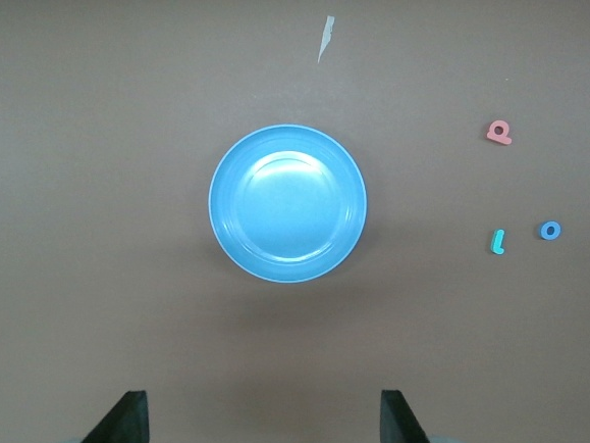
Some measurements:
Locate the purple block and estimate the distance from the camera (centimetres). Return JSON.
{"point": null, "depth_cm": null}
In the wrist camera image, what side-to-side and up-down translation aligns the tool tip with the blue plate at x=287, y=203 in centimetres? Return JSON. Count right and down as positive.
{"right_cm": 0.6, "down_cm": -9.0}
